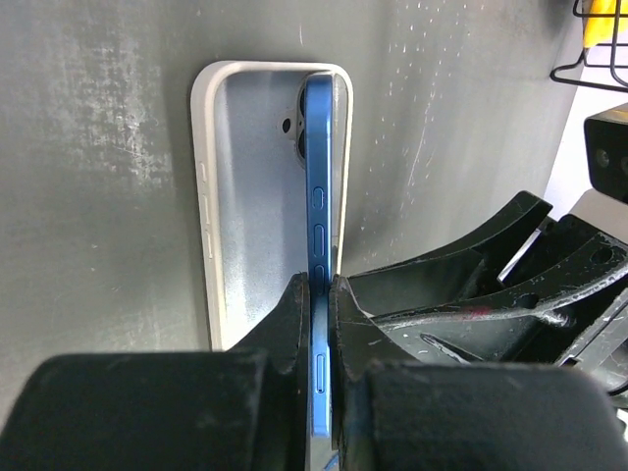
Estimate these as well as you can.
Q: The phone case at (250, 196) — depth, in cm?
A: around 16.2 cm
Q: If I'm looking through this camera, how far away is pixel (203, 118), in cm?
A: around 13.3 cm
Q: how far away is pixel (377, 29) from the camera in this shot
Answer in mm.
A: around 186 mm
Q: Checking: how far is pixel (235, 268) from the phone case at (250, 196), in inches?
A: around 1.3 in
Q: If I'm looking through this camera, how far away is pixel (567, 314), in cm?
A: around 15.7 cm
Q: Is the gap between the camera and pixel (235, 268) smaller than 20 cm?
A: yes
